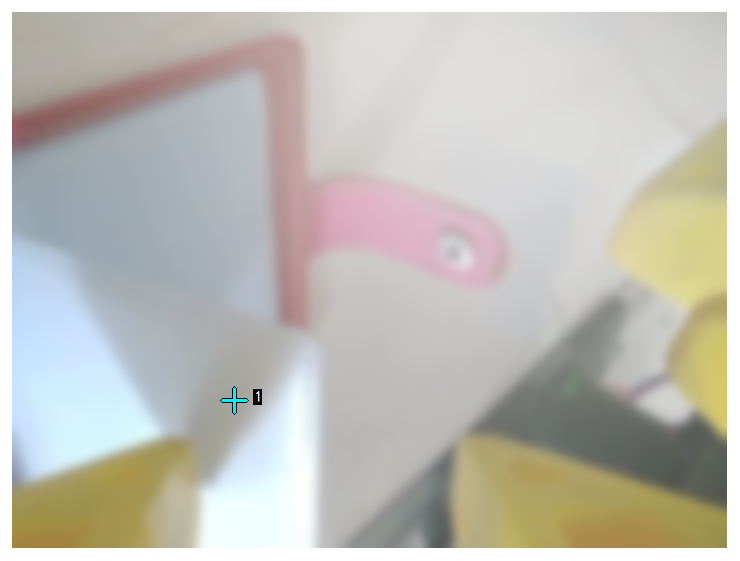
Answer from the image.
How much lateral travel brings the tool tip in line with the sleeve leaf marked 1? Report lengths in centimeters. 1.2 to the left
